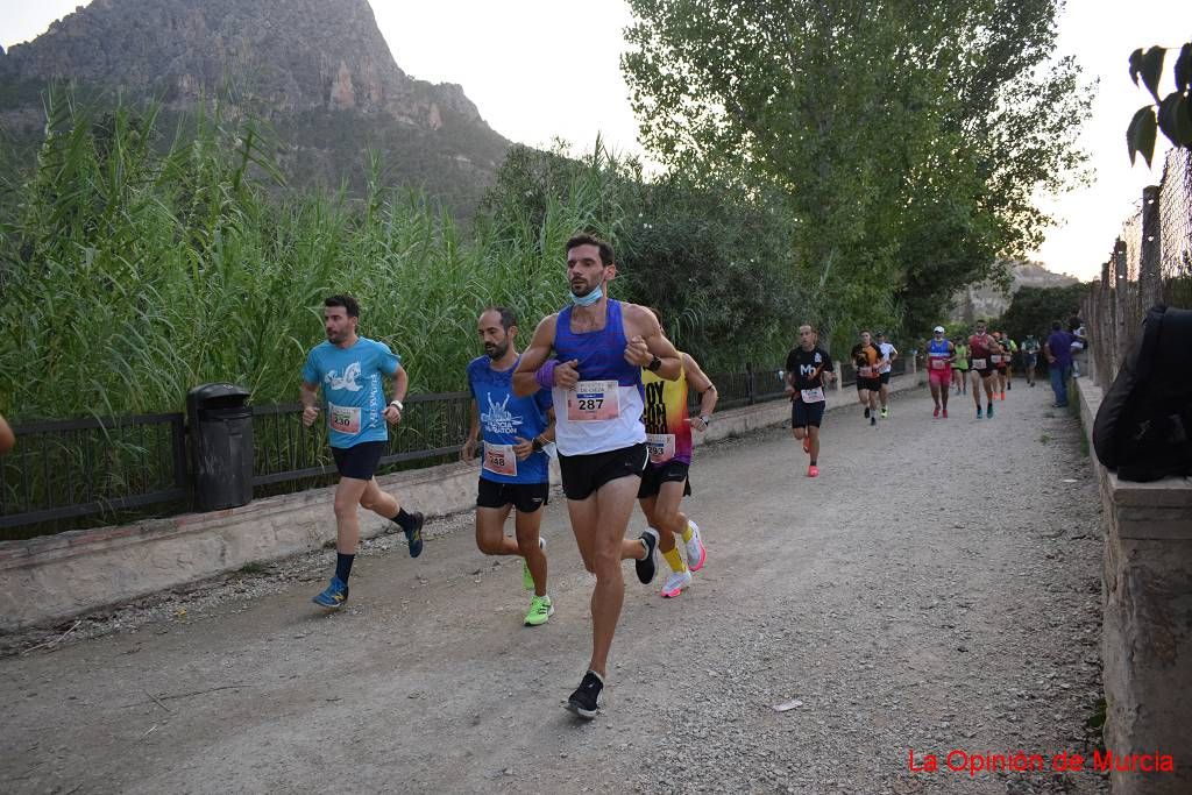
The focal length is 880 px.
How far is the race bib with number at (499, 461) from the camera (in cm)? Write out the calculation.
Edge pixels: (483, 459), (516, 459)
Actual size ≈ 20.6 cm
Size in the image = 516 − 483 = 33 px
Distance = focal length × actual size / size in the image = 880 × 20.6 / 33 = 549.3 cm
